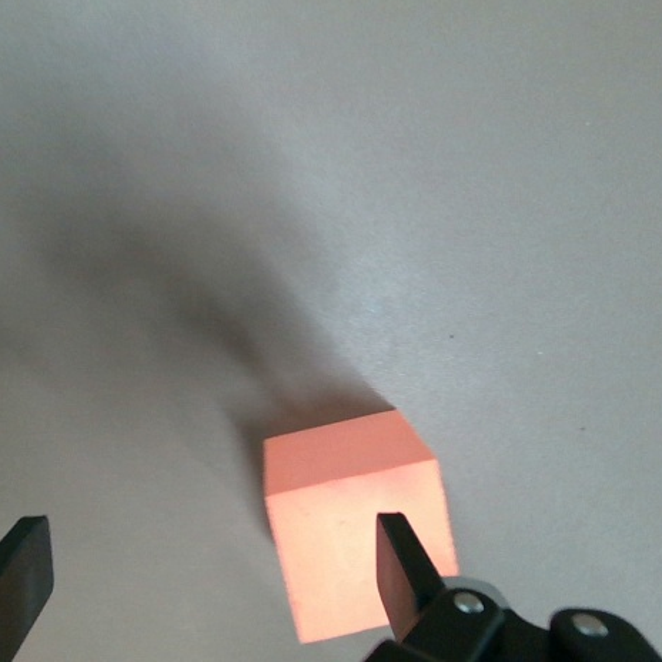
(1) Compute the x-y correction (gripper frame, no approach) needed to point the gripper at the orange block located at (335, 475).
Solution: 4 cm right, then 0 cm up
(2) Is the gripper going to be short of the orange block even after moving 1 cm in the direction it points?
Solution: yes
